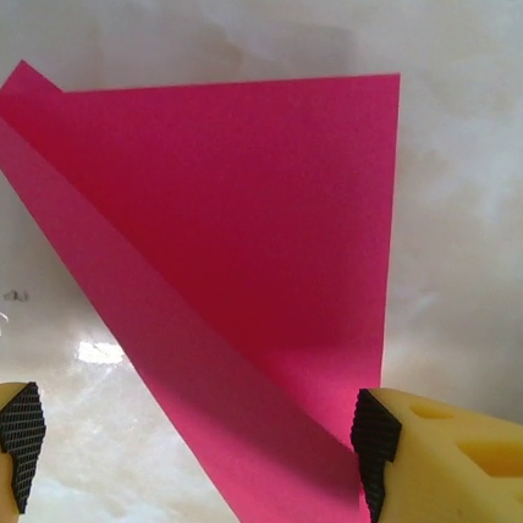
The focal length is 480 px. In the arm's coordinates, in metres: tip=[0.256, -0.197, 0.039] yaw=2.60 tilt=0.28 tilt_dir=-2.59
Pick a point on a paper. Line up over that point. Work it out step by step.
Paper: at (215, 216)
Going straight down, the gripper lands at: (185, 351)
Gap right in the picture: about 0.007 m
Gap up in the picture: about 0.035 m
Picture right, in the arm's axes = (cos(yaw), sin(yaw)) = (cos(2.60), sin(2.60)) = (-0.857, 0.516)
Picture up, in the arm's axes = (-sin(yaw), cos(yaw)) = (-0.516, -0.857)
Move = gap right * picture right + gap up * picture up = 0.007 * (-0.857, 0.516) + 0.035 * (-0.516, -0.857) = (-0.024, -0.026) m
Goal = tip + move = (0.256, -0.197) + (-0.024, -0.026) = (0.232, -0.223) m
Distance to move = sqrt((-0.024)^2 + (-0.026)^2) = 0.035 m
Already lined up (within 0.02 m)? 0.035 >= 0.02, so no
